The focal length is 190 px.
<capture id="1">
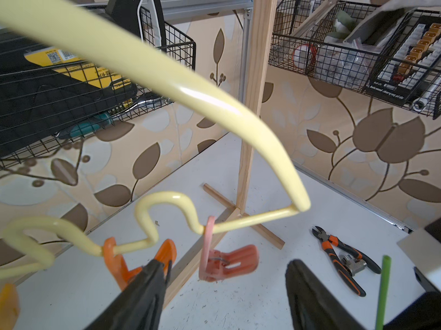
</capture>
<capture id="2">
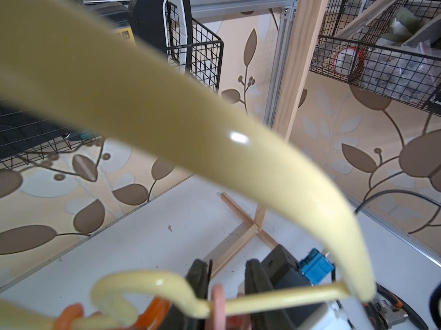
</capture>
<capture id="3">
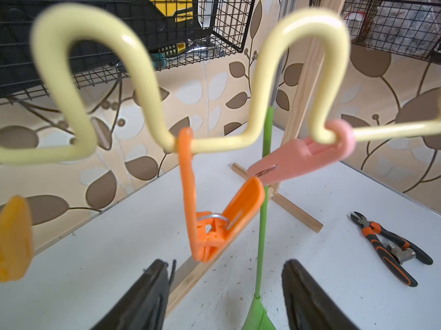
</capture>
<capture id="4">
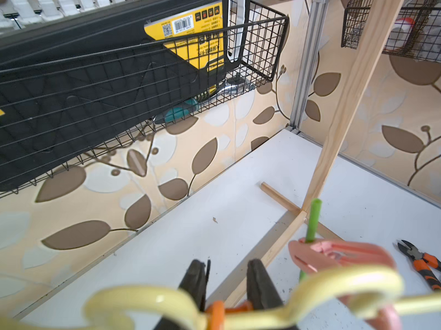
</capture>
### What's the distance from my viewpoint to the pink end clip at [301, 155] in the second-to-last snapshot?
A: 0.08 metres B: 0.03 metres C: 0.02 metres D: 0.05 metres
A: 0.08 metres

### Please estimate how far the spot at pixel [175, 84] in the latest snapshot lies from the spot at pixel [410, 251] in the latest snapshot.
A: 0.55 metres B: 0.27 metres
A: 0.55 metres

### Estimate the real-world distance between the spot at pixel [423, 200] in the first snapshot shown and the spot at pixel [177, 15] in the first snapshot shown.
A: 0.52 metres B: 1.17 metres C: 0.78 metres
C: 0.78 metres

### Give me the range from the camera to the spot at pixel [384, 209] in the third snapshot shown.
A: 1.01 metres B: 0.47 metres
B: 0.47 metres

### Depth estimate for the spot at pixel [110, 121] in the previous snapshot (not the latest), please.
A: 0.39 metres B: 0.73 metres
A: 0.39 metres

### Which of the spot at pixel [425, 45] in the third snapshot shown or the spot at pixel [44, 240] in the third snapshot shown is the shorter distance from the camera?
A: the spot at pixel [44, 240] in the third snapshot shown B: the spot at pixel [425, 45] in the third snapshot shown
B: the spot at pixel [425, 45] in the third snapshot shown

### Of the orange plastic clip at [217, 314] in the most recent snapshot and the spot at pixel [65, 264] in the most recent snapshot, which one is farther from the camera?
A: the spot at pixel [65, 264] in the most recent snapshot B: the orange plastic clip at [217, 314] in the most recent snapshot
A: the spot at pixel [65, 264] in the most recent snapshot

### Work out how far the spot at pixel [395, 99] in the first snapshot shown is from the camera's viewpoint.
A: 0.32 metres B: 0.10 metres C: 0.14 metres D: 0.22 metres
A: 0.32 metres

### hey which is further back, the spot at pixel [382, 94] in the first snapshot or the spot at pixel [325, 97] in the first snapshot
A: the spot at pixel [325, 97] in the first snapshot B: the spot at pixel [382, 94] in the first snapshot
A: the spot at pixel [325, 97] in the first snapshot

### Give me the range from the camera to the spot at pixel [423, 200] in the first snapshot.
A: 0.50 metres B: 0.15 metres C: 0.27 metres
A: 0.50 metres

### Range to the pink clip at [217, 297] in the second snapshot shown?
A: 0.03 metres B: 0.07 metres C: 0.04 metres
B: 0.07 metres

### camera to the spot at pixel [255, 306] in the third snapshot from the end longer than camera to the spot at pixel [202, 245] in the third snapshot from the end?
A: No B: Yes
A: No

